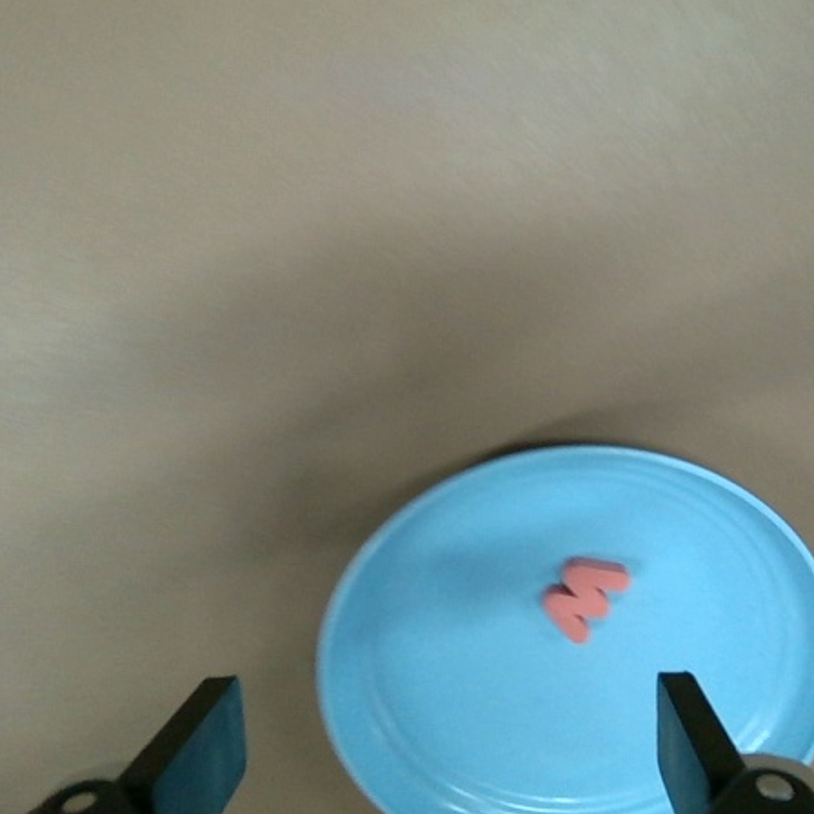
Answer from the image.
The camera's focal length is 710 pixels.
Quick check: fingertips to the blue plate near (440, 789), along the approach axis, how far?
A: 12.3 centimetres B: 20.8 centimetres
A: 12.3 centimetres
What forward advance puts the fingertips level with the red letter?
A: 47.5 centimetres B: 10.4 centimetres C: 101.5 centimetres D: 22.2 centimetres
B: 10.4 centimetres
How far does the red letter sit to either side of the jaws?
A: left 4.5 centimetres B: right 4.5 centimetres
B: right 4.5 centimetres
Where does the blue plate sit, left or right, with respect to the gripper?
A: right B: left
B: left
How far should the fingers shift up or down, in the wrist frame, to be in line with the blue plate?
A: up 11.0 centimetres B: down 11.0 centimetres
B: down 11.0 centimetres
